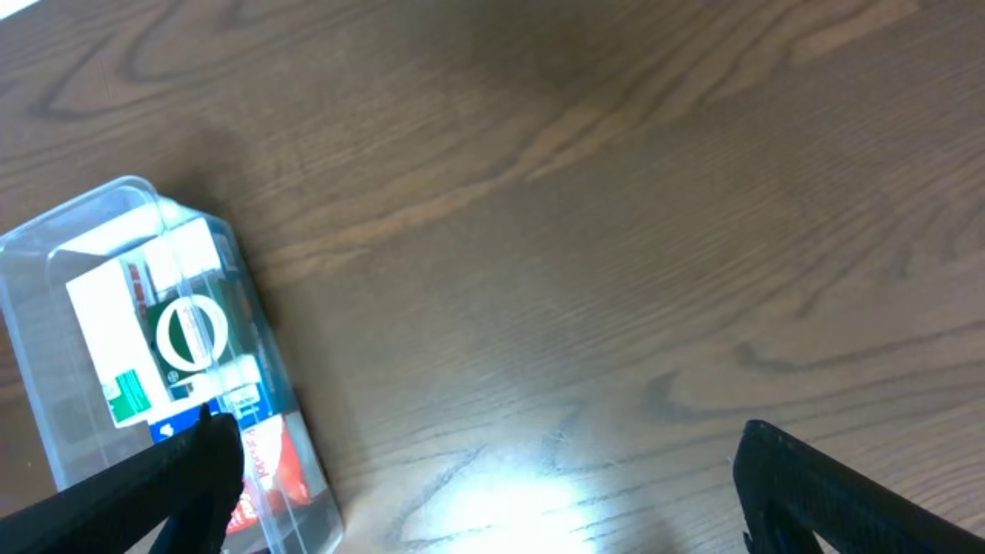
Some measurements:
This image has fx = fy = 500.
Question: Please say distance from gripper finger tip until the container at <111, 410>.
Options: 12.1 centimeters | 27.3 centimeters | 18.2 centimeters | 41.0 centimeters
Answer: 41.0 centimeters

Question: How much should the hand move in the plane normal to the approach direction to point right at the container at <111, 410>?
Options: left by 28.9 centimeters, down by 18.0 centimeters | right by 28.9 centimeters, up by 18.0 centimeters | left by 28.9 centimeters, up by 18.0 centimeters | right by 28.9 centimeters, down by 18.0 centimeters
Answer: left by 28.9 centimeters, down by 18.0 centimeters

